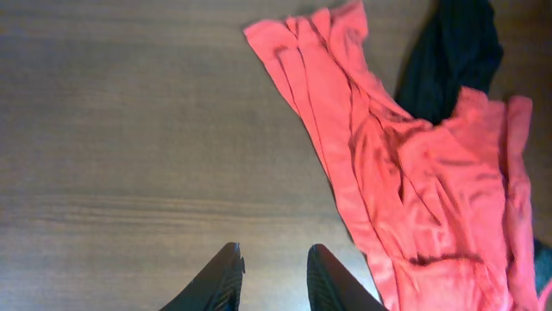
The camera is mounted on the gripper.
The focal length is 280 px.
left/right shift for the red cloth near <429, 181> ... right 22.6 centimetres
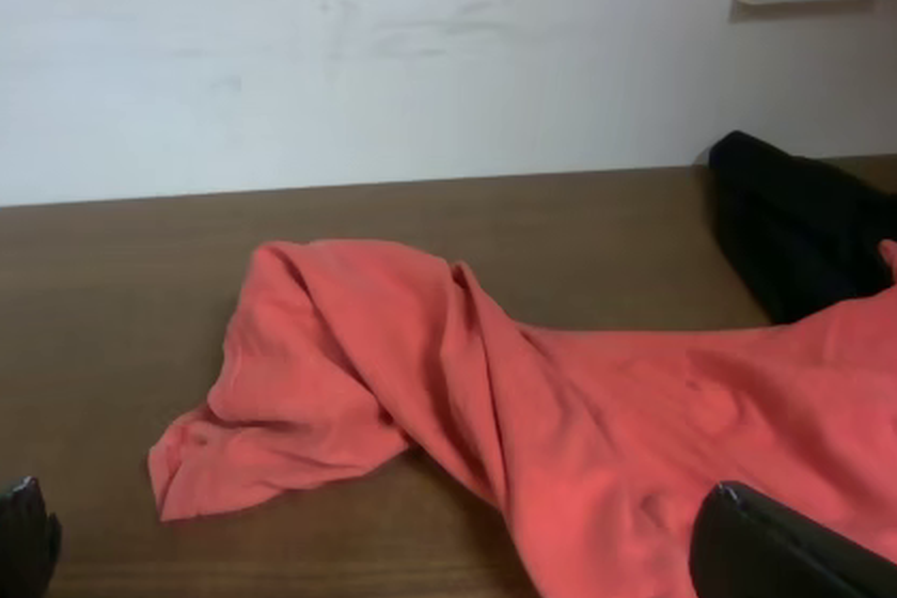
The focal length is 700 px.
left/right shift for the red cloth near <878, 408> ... right 22.3 centimetres
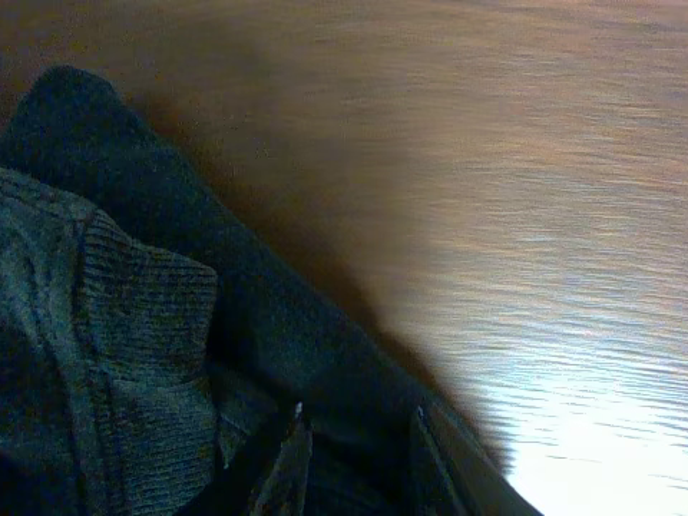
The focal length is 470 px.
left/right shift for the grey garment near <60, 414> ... left 5.8 centimetres
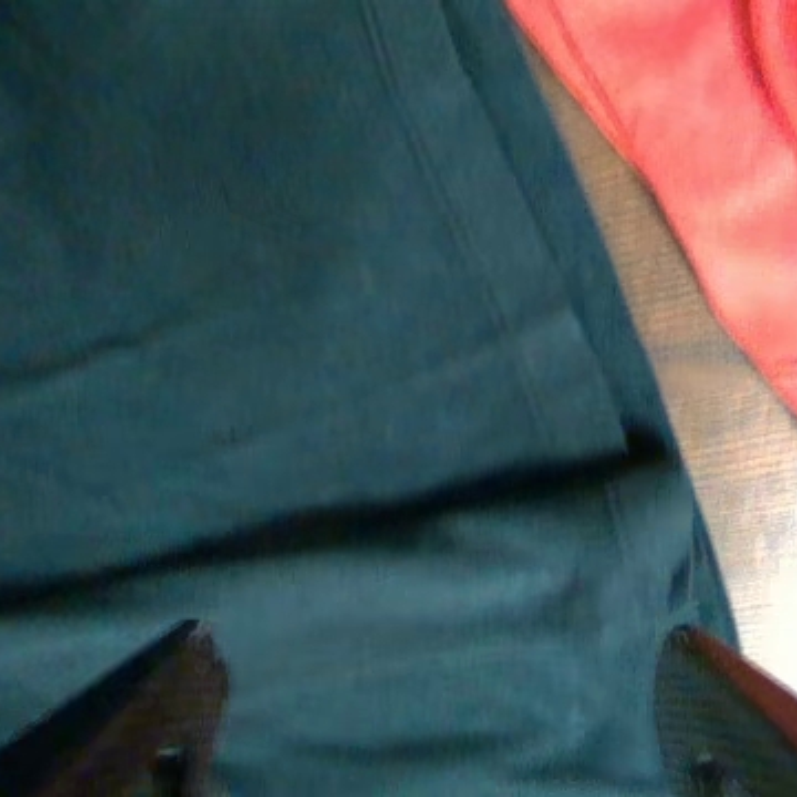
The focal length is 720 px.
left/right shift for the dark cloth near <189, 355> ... left 8.7 centimetres
